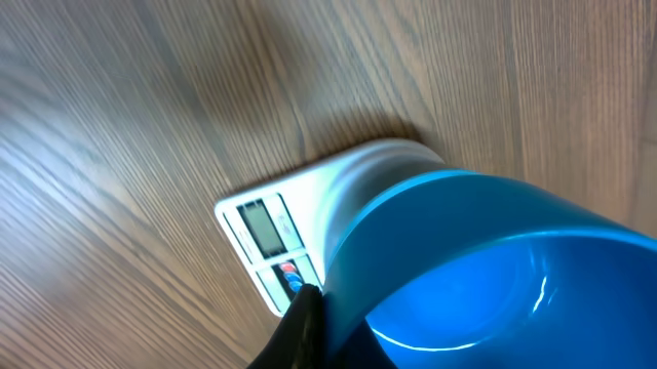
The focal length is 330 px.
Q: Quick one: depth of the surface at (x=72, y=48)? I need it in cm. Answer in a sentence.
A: Measured from the camera, the surface at (x=72, y=48) is 23.2 cm away.
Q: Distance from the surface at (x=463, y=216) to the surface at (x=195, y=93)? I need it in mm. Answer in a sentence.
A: The distance separating the surface at (x=195, y=93) and the surface at (x=463, y=216) is roughly 246 mm.
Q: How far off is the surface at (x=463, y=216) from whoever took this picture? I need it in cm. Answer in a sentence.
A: Seen from the camera, the surface at (x=463, y=216) lies at a depth of 7.4 cm.
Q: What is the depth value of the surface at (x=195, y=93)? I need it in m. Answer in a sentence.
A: The camera sees the surface at (x=195, y=93) at a depth of 0.263 m.
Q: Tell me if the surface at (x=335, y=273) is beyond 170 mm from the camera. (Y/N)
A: N.
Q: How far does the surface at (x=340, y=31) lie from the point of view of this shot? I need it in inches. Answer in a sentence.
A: The range from the camera to the surface at (x=340, y=31) is 10.6 in.
